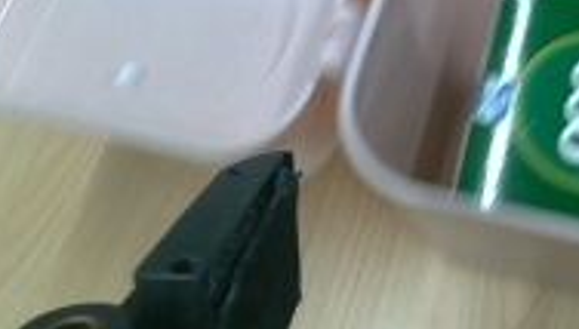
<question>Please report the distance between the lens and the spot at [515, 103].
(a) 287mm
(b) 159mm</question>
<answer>a</answer>
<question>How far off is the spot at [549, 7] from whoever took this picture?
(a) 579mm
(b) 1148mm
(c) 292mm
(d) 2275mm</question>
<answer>c</answer>
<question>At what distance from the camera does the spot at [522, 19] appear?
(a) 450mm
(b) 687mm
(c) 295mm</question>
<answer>c</answer>
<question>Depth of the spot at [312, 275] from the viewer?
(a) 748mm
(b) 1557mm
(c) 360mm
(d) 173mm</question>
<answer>c</answer>
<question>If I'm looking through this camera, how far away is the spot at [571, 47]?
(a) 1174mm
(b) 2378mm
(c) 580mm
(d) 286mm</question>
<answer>d</answer>
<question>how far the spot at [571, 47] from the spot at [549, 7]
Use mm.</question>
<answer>22mm.</answer>
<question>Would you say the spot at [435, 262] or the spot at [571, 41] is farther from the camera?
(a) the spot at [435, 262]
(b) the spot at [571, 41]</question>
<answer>a</answer>
